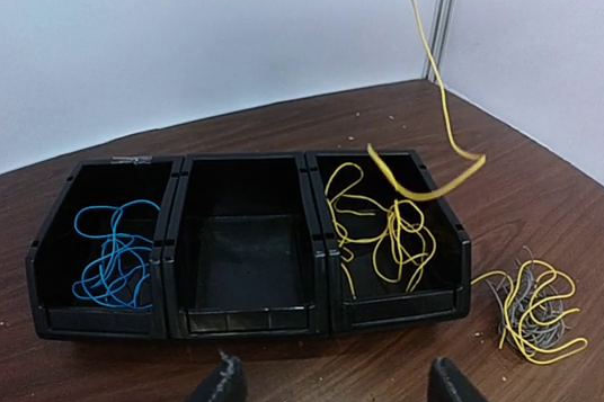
how much to nudge the hand left or right for the black three-part bin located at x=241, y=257
(Unit: centimeters) A rough figure will do.
9 cm to the left

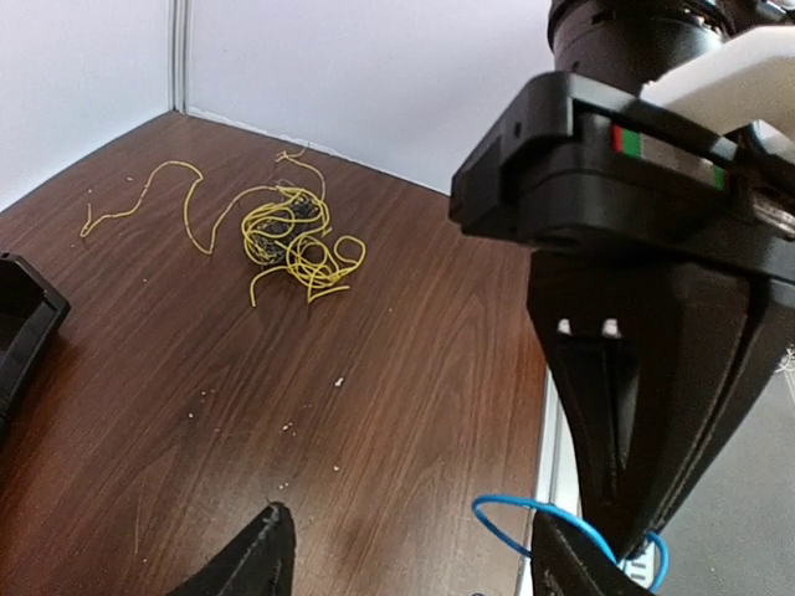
how much to nudge the hand left or right for the black plastic divided bin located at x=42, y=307
(Unit: centimeters) A rough figure will do.
31 cm to the left

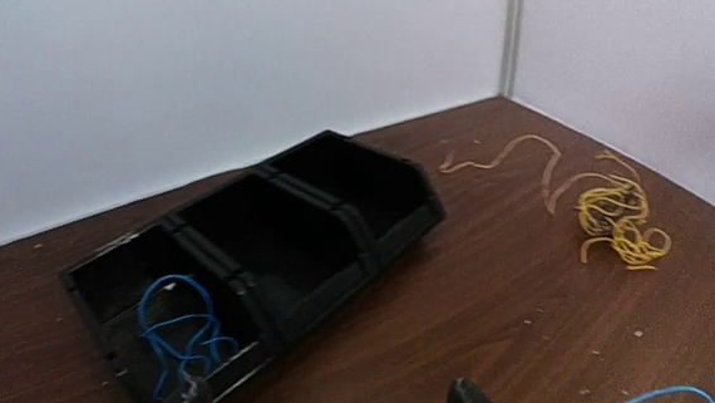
how much to nudge the hand left or right for the black three-part bin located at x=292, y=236
(Unit: centimeters) A rough figure will do.
4 cm to the left

